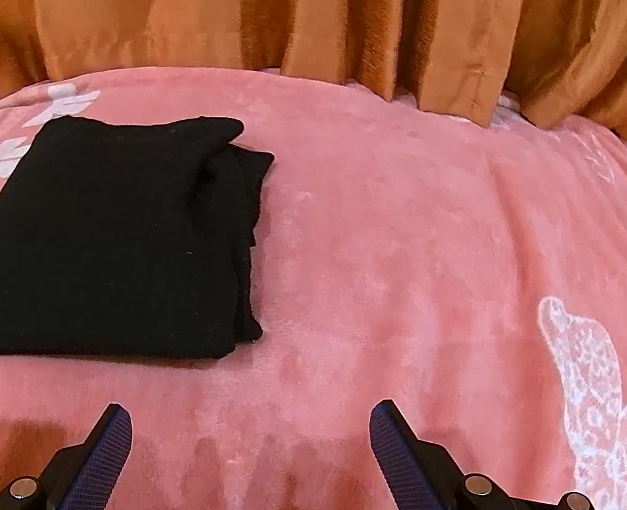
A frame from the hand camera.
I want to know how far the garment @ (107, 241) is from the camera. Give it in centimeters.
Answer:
20.7
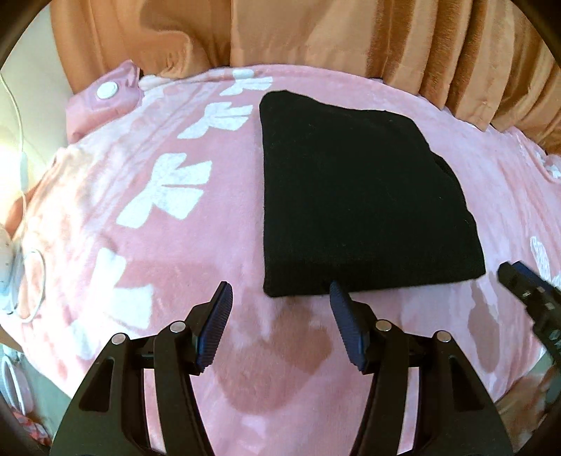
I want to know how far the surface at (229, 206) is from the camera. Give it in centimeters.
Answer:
19.1
